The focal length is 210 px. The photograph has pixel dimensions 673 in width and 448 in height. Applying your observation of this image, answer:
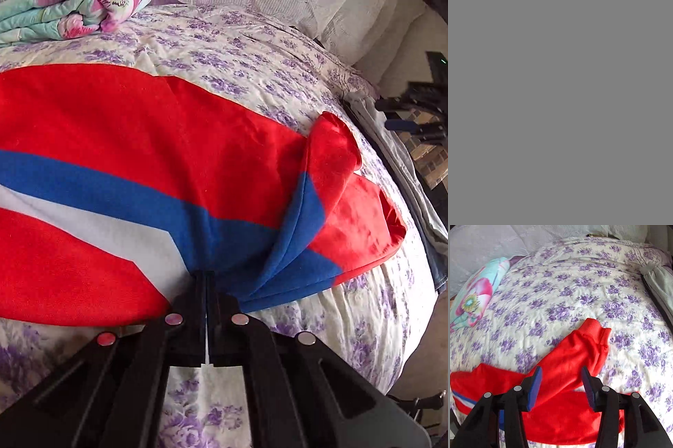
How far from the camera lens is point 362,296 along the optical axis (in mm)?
159

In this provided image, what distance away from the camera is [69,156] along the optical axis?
7.6 centimetres

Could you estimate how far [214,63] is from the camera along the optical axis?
0.866 ft

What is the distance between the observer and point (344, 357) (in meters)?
0.12

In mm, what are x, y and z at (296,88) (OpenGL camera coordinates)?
(164, 293, -375)

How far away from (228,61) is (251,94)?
0.12 meters

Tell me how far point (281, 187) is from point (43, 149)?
159 mm

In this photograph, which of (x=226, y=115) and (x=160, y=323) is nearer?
(x=160, y=323)

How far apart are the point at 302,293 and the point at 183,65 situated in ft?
0.96

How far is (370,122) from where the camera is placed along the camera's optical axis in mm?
469

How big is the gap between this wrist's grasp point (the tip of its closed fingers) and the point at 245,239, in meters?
0.04

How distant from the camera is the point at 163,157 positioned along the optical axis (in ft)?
0.36

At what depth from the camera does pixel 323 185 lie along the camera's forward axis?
172 millimetres

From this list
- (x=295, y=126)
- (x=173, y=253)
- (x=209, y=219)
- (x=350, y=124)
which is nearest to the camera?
(x=173, y=253)

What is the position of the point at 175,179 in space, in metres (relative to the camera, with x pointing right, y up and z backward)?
(-0.027, 0.025, -0.116)

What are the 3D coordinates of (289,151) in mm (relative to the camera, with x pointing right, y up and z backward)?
(67, 71, -197)

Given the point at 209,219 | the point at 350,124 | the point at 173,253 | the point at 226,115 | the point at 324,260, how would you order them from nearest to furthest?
the point at 173,253, the point at 209,219, the point at 324,260, the point at 226,115, the point at 350,124

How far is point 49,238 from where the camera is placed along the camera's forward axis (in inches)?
2.60

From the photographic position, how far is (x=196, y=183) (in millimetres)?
124

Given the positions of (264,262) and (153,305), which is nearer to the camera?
(153,305)

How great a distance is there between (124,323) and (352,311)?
0.565ft

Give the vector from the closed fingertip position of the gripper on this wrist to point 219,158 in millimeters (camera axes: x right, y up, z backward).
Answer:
(11, 84, -22)

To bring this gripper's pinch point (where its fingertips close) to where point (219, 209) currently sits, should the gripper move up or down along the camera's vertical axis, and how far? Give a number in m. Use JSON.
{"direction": "up", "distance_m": 0.045}

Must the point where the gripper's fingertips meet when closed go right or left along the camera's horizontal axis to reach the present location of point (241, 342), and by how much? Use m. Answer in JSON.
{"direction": "right", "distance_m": 0.021}

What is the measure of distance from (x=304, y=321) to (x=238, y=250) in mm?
69

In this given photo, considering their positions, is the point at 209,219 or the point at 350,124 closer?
the point at 209,219

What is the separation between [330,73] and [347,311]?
80.2cm
